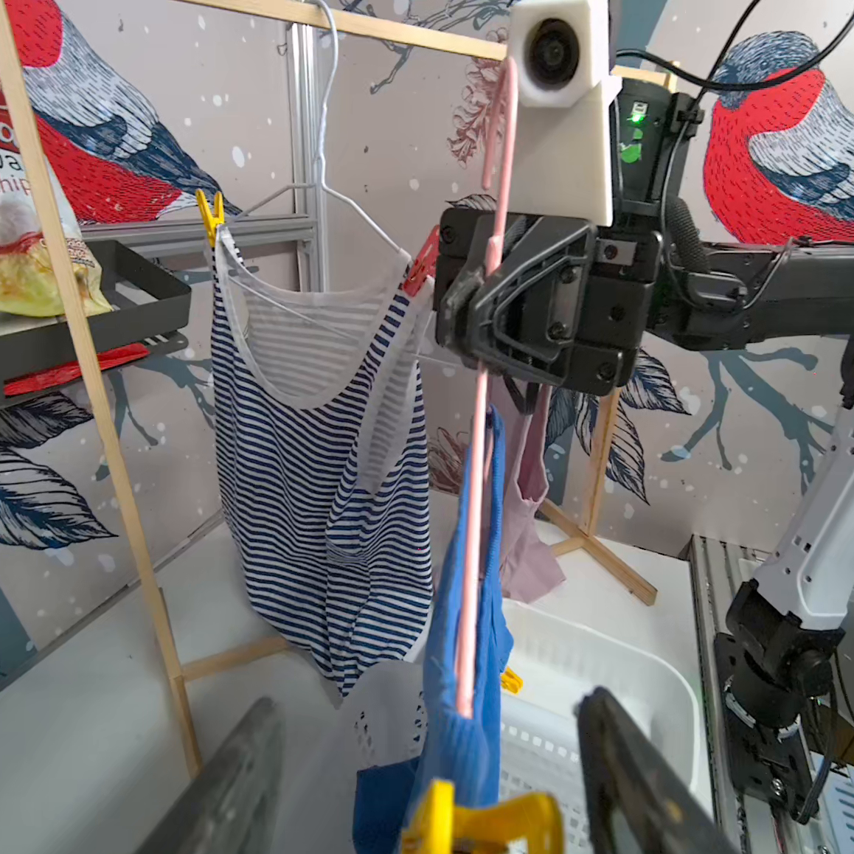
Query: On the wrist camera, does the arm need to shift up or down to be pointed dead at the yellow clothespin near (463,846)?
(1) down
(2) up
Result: 1
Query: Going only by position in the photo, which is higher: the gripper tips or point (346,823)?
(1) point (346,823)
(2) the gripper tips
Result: 2
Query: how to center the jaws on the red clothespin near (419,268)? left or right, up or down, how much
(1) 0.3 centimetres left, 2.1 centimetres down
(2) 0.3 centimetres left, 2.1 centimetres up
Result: 2
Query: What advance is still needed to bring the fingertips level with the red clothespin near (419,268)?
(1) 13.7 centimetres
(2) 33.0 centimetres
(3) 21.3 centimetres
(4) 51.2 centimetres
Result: 2
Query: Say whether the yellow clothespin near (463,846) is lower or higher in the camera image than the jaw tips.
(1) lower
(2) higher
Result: 1
